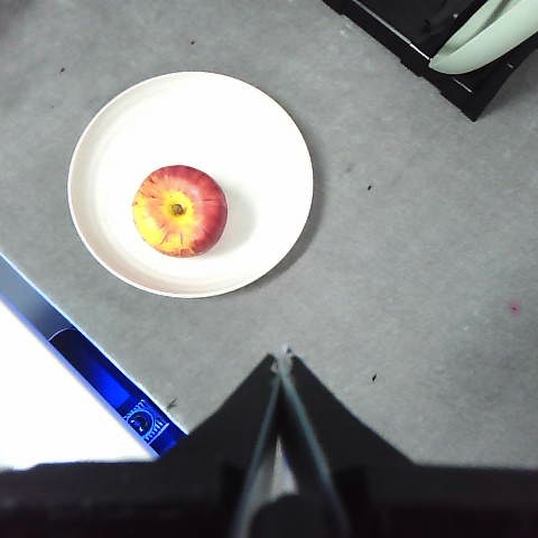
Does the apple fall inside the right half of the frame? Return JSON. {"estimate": "no"}
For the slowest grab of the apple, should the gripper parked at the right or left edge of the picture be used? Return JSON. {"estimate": "right"}
